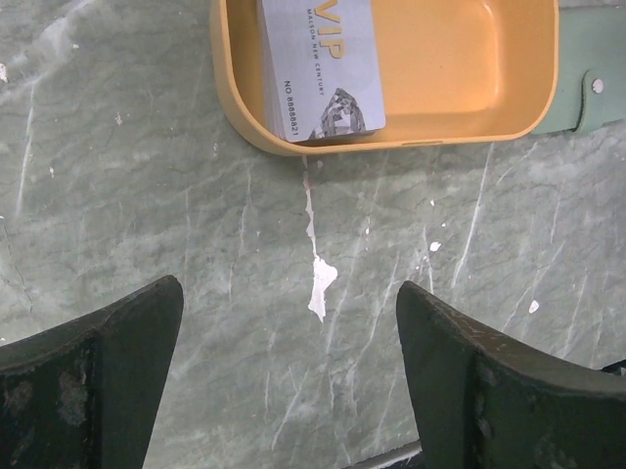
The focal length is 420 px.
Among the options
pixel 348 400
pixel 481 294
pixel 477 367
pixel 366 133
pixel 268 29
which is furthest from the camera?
pixel 481 294

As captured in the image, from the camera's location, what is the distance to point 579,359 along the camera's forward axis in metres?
0.346

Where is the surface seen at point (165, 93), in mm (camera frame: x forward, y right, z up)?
(205, -72, 69)

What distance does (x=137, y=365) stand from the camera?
0.109 meters

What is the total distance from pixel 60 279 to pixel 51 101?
0.270 feet

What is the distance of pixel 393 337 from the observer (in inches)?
10.76

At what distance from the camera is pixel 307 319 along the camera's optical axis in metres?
0.248

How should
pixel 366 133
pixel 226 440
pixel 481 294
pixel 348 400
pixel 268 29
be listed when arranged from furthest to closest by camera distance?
pixel 481 294, pixel 348 400, pixel 226 440, pixel 366 133, pixel 268 29

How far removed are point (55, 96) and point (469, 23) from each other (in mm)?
235

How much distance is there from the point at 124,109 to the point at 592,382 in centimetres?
20.6

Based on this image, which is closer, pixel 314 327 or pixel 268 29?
pixel 268 29

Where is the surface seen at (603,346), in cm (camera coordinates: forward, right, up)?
(35.6, 24.5, -9.4)

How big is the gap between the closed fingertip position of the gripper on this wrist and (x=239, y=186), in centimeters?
9.2

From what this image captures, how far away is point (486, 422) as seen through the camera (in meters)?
0.076

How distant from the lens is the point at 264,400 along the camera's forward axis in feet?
0.801

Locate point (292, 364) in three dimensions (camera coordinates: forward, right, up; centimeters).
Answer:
(24.8, -1.2, -7.7)

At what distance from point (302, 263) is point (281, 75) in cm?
10.3

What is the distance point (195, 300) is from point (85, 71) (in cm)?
12.2

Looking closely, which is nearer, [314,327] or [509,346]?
[509,346]

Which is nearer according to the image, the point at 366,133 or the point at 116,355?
the point at 116,355

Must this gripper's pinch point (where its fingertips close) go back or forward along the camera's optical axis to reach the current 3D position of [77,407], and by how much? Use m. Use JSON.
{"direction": "back", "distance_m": 0.069}

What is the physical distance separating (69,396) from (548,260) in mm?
328

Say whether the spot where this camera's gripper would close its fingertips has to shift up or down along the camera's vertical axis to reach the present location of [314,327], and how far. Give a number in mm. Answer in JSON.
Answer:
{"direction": "down", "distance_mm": 37}

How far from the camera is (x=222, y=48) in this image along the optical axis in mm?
174

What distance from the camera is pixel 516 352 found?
0.278 feet

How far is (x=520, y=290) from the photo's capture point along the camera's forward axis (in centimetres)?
31.1

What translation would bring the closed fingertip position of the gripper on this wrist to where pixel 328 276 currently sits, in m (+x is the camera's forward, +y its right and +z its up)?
(0.101, 0.018, -0.006)
